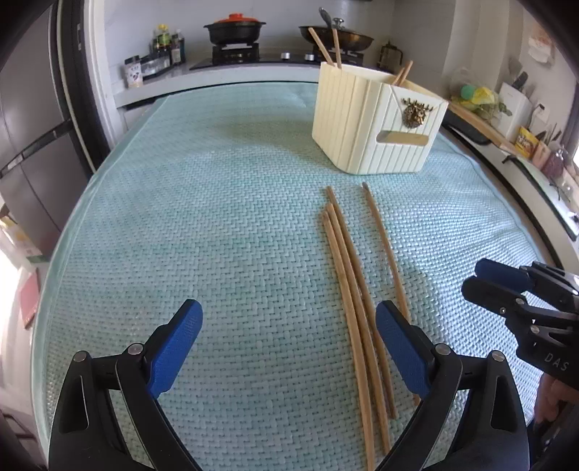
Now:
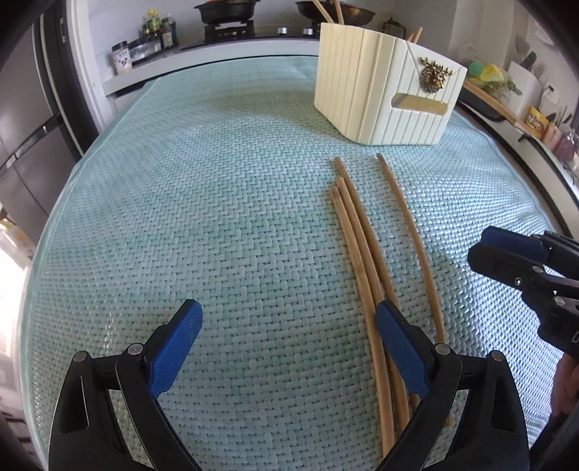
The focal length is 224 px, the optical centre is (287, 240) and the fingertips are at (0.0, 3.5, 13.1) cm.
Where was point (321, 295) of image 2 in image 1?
[312, 294]
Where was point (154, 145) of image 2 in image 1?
[172, 166]
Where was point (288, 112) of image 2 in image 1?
[289, 142]
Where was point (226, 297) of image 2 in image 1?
[239, 294]
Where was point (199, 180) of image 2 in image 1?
[214, 201]
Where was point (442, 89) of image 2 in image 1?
[423, 124]
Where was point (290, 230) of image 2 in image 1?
[288, 244]
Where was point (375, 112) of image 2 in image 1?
[362, 148]
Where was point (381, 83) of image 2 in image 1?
[367, 123]
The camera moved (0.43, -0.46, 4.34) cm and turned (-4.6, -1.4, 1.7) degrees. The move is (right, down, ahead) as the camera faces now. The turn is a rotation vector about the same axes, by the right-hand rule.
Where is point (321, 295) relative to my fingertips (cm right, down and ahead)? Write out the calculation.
Match in image 1: (312, 294)
Lens distortion: small
Corrected for the turn = (312, 294) rotated by (4.6, 1.4, -1.7) degrees = (318, 275)
Parallax in y = 275 − 295 = -20 px
Pixels from centre = 275 − 240 = 35 px
Depth = (focal length × move down − pixels from centre × move ahead) / parallax = (224 × (-0.46) − 35 × 4.34) / (-20) = (-103.04 − 151.9) / (-20) = -254.94 / (-20) = 12.7 cm
Right of the camera = (x − centre x) × depth / focal length = (321 − 287) × 12.7 / 224 = 1.9 cm
Down from the camera = (y − centre y) × depth / focal length = (295 − 240) × 12.7 / 224 = 3.1 cm
Offset = (right, down, depth) − fingertips = (1.9, 3.1, 12.7) − (0.0, 3.5, 13.1) = (1.9, -0.4, -0.4) cm
Between the fingers? maybe
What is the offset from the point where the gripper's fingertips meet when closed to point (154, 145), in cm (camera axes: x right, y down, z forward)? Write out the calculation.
Match in image 1: (172, 166)
Lens distortion: too large to triangulate
Depth ≈ 21.7 cm
Right of the camera ≈ -15.9 cm
Down from the camera ≈ -11.3 cm
Offset = (right, down, depth) − fingertips = (-15.9, -11.3, 21.7) − (0.0, 3.5, 13.1) = (-15.9, -14.8, 8.6) cm
Between the fingers? no
